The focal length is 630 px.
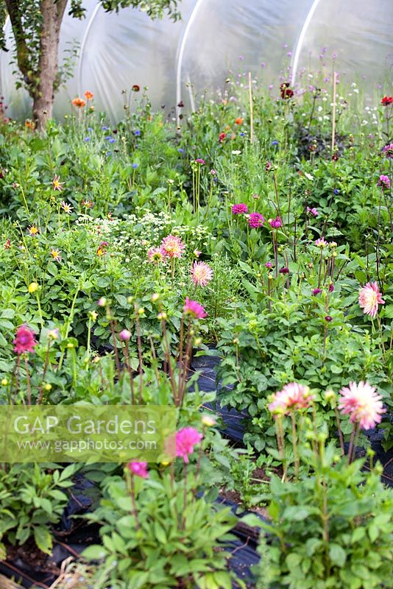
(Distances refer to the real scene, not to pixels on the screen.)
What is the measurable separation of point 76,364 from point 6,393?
0.24 meters

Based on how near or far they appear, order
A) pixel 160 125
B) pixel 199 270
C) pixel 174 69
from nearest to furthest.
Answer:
pixel 199 270 < pixel 160 125 < pixel 174 69

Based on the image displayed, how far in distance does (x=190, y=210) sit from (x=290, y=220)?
667 millimetres

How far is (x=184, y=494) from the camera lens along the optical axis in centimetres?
153

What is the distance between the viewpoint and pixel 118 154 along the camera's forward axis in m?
5.68

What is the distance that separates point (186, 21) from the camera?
7785mm

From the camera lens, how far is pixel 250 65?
743cm

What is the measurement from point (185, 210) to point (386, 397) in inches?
87.3

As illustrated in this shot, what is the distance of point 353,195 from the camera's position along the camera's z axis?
14.6 ft

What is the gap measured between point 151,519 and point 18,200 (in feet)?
9.70

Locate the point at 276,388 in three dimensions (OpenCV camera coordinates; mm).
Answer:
(282, 331, 2219)

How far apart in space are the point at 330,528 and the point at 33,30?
24.4 feet

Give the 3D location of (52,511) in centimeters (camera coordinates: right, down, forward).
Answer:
(-42, 63, 182)

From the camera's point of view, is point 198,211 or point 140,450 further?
point 198,211

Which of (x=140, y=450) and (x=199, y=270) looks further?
(x=199, y=270)

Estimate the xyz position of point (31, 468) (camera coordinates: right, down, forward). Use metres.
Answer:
(-0.48, 0.50, 1.82)

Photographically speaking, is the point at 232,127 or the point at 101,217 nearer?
the point at 101,217

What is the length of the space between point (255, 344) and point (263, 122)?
419 cm

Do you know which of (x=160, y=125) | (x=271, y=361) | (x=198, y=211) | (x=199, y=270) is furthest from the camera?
(x=160, y=125)

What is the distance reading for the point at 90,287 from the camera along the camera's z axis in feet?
9.24

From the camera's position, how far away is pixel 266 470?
210 cm

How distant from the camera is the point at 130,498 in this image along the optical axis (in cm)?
152

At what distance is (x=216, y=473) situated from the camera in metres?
1.91
